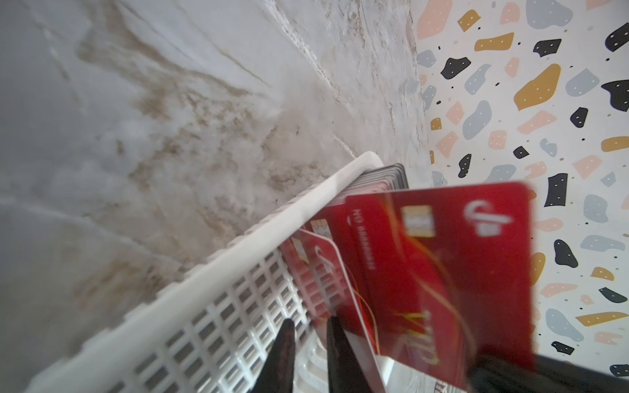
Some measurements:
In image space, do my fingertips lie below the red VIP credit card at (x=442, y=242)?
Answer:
yes
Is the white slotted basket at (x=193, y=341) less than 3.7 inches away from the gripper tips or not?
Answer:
yes
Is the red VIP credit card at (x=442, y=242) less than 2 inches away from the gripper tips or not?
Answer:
no
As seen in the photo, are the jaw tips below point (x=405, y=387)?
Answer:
no
